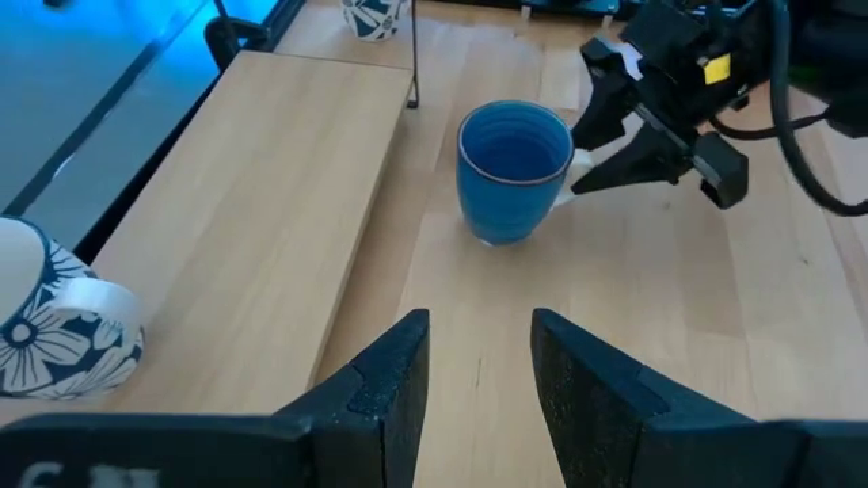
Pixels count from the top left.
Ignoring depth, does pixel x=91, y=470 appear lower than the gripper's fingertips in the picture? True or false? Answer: True.
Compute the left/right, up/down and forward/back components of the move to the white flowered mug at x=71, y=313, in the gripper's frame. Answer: Left 200 millimeters; down 53 millimeters; forward 102 millimeters.
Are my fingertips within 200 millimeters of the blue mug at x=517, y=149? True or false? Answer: False.
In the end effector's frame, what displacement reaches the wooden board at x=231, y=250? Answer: Left 174 millimeters; down 64 millimeters; forward 227 millimeters.
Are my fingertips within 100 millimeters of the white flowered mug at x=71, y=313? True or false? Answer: False.
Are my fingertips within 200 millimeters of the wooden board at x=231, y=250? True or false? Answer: False.
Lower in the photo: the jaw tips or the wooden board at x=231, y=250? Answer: The jaw tips.
